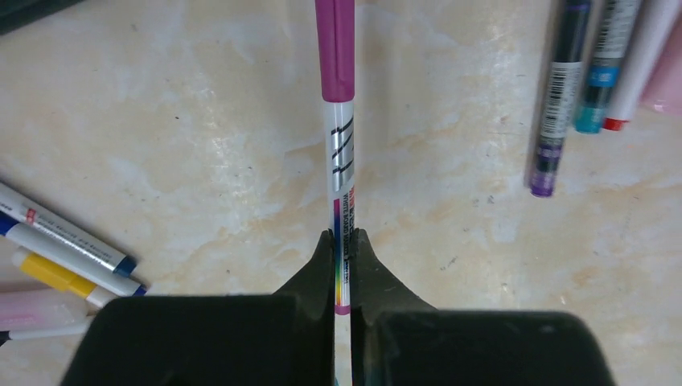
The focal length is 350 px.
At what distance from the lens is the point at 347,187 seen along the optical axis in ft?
0.410

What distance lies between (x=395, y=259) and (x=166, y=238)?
4.80 inches

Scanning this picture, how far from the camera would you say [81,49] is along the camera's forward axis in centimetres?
14.3

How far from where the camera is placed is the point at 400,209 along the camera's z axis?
0.562ft

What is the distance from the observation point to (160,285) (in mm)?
199

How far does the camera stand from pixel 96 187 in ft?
0.564

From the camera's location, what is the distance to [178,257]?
189mm

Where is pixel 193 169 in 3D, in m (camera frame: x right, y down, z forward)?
(-0.073, -0.011, 0.166)

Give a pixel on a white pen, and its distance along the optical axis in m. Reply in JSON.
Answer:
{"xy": [341, 172], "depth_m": 0.121}

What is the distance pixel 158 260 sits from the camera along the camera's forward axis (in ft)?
0.626

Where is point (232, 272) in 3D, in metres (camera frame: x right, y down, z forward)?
(-0.063, 0.044, 0.192)

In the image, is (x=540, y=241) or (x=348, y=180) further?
(x=540, y=241)

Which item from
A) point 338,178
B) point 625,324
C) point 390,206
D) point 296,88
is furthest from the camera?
point 625,324

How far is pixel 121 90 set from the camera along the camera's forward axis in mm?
150

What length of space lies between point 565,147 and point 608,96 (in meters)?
0.026

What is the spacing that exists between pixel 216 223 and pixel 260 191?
0.031 meters

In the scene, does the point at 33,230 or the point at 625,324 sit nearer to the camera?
the point at 33,230

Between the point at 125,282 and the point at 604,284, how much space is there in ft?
0.862
